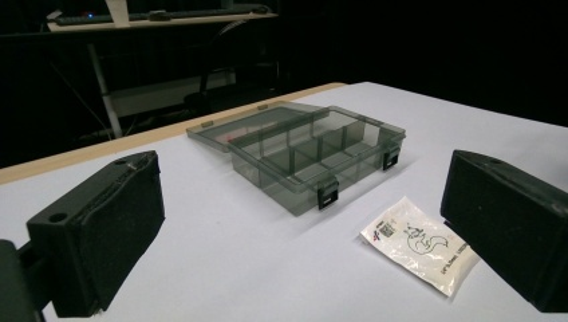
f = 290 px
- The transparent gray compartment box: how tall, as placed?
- Its top is 40 mm up.
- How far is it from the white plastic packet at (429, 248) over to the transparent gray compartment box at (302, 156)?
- The distance is about 173 mm.
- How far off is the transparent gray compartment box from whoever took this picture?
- I'd estimate 364 mm.
